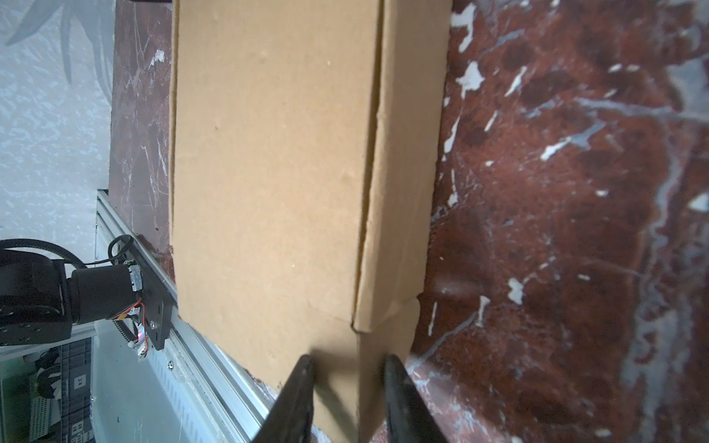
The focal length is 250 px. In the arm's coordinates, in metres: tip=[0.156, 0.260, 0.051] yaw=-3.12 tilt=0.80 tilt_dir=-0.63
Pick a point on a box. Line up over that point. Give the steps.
Box: at (306, 97)
Going straight down, the gripper lands at: (342, 366)
Gap right in the picture ≈ -0.009 m
Gap up in the picture ≈ 0.093 m
Picture right, in the arm's axes = (cos(yaw), sin(yaw)) = (cos(-3.12), sin(-3.12)) = (-1.000, -0.022)
Picture up, in the arm's axes = (-sin(yaw), cos(yaw)) = (0.022, -1.000)
Move = gap right * picture right + gap up * picture up = -0.009 * (-1.000, -0.022) + 0.093 * (0.022, -1.000) = (0.011, -0.093) m
Target = tip + move = (0.156, 0.260) + (0.011, -0.093) = (0.167, 0.167) m
Distance to move = sqrt(0.011^2 + (-0.093)^2) = 0.094 m
Lined up before moving (within 0.02 m)? 0.094 >= 0.02, so no
